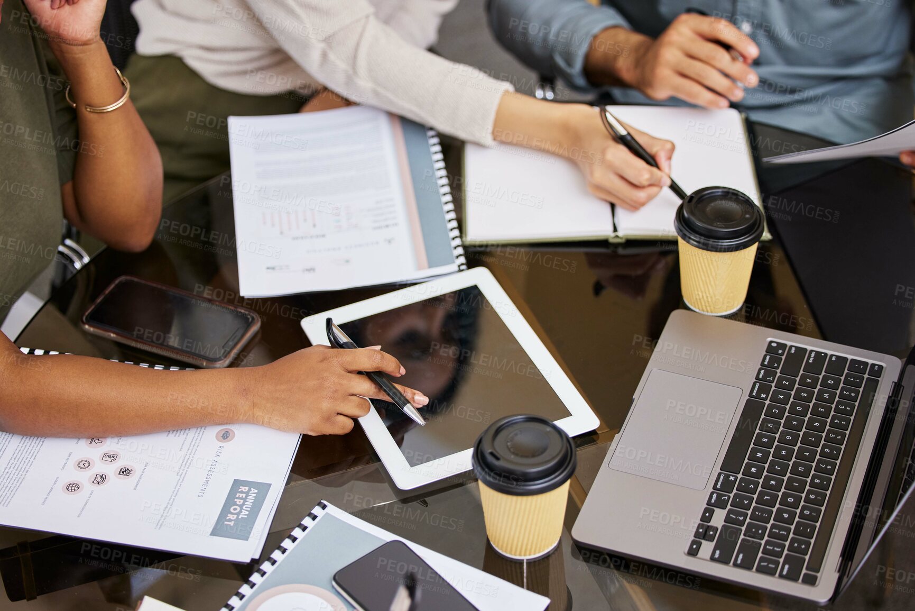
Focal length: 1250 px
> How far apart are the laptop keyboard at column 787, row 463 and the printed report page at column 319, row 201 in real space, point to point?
55 centimeters
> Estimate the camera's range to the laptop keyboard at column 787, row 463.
105 centimeters
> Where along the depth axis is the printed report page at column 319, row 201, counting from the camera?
130 centimeters
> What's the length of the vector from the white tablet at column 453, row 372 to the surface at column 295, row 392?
15 centimeters
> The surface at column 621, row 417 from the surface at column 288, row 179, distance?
45 centimeters
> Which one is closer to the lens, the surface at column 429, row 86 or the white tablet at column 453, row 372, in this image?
the white tablet at column 453, row 372
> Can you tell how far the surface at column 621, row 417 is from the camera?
110 centimeters
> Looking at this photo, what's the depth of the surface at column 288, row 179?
132 centimeters
